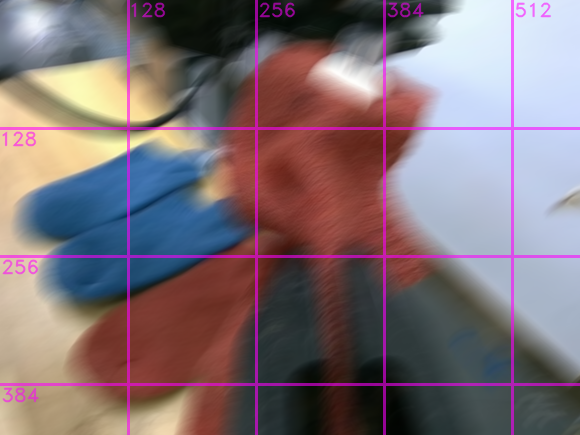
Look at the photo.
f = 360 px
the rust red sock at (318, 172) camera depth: 10.4 centimeters
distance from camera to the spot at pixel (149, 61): 48.1 centimeters
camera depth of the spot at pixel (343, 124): 10.8 centimeters
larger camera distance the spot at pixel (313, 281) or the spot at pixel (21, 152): The spot at pixel (21, 152)
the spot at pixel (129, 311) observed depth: 26.8 centimeters
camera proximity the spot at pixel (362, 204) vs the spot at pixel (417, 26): The spot at pixel (362, 204)
